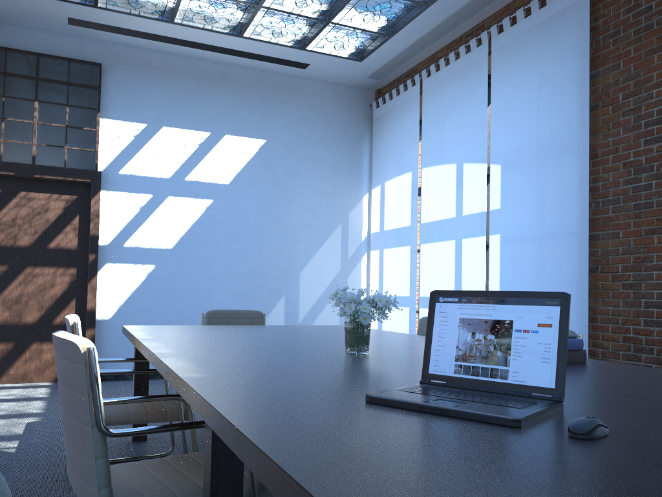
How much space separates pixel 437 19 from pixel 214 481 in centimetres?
566

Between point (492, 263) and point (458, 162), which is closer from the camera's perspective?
point (492, 263)

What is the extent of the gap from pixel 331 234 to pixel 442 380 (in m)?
6.38

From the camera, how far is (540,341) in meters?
1.43

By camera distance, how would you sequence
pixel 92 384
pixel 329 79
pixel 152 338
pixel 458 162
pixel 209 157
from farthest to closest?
pixel 329 79, pixel 209 157, pixel 458 162, pixel 152 338, pixel 92 384

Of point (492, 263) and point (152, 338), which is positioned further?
point (492, 263)

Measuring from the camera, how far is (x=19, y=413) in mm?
4859

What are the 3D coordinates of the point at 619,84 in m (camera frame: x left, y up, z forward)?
(-2.24, 1.45, 4.44)

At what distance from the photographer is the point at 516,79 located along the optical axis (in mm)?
5395

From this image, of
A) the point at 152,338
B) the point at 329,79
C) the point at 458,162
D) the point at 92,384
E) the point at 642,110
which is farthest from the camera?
the point at 329,79

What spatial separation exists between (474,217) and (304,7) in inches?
110

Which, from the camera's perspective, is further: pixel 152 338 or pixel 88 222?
pixel 88 222

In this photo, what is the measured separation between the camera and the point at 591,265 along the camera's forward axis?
4.62 metres

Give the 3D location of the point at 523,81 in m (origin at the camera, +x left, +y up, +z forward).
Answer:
(-1.79, 1.76, 5.30)

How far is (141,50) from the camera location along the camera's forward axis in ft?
22.8

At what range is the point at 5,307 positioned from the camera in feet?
20.8

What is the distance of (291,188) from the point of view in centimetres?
767

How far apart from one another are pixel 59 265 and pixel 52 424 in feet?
8.48

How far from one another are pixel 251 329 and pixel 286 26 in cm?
383

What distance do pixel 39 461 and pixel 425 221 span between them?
4675 millimetres

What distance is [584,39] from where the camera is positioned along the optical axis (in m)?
4.67

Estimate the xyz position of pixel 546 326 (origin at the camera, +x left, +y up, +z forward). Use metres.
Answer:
(-0.54, -0.14, 1.42)

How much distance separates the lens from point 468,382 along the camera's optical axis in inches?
59.8
